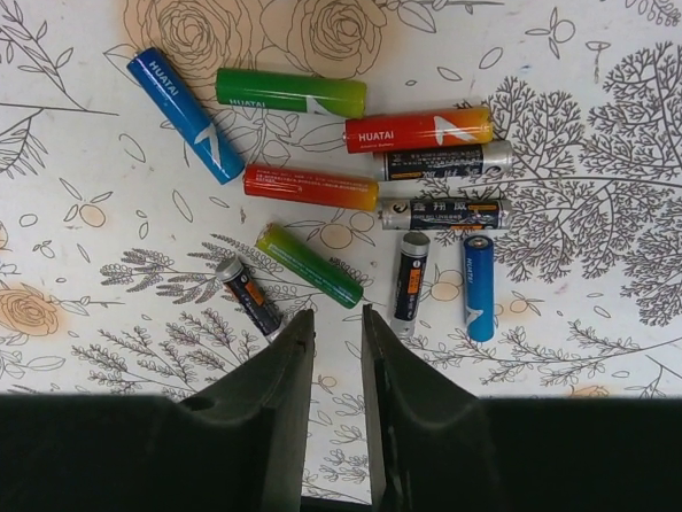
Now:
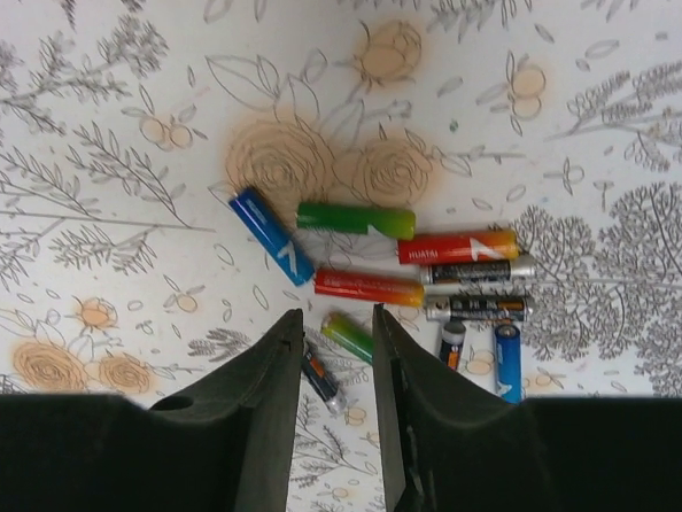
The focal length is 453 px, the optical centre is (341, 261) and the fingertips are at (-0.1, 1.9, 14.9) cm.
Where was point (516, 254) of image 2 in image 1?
[489, 138]
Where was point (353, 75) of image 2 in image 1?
out of view
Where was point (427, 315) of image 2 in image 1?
[383, 220]
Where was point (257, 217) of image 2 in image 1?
[166, 88]
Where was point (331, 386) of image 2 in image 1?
[273, 317]
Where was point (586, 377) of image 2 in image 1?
[566, 301]
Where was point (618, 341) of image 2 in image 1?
[604, 256]
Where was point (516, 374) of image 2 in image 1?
[487, 298]
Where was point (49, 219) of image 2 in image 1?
out of view
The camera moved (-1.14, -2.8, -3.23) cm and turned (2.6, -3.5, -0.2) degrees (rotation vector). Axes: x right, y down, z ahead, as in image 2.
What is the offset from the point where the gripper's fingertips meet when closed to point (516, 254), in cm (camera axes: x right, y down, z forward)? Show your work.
Same point in image 1: (489, 138)
Lens distortion: small
Without the rotation = (489, 138) rotated by (-2.6, 3.5, 0.2) degrees = (519, 158)
Disparity in y = 158 − 254 = -96 px
Pixels from centre = 158 − 261 = -103 px
Depth = (focal length × move down − pixels from centre × move ahead) / disparity = (453 × (-2.8) − (-103) × (-3.23)) / (-96) = (-1268.4 − 332.69) / (-96) = -1601.09 / (-96) = 16.7 cm
Right of the camera = (x − centre x) × depth / focal length = (516 − 341) × 16.7 / 453 = 6.5 cm
Down from the camera = (y − centre y) × depth / focal length = (254 − 261) × 16.7 / 453 = -0.3 cm
Offset = (right, down, depth) − fingertips = (6.5, -0.3, 16.7) − (-0.1, 1.9, 14.9) = (6.6, -2.2, 1.8) cm
Between the fingers? no
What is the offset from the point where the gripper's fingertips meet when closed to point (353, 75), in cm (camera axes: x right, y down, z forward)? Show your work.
Same point in image 1: out of view, so can't triangulate
Depth ≈ 14.6 cm
Right of the camera = (x − centre x) × depth / focal length = (353 − 341) × 14.6 / 453 = 0.4 cm
Down from the camera = (y − centre y) × depth / focal length = (75 − 261) × 14.6 / 453 = -6.0 cm
Offset = (right, down, depth) − fingertips = (0.4, -6.0, 14.6) − (-0.1, 1.9, 14.9) = (0.5, -7.9, -0.3) cm
Between the fingers? no
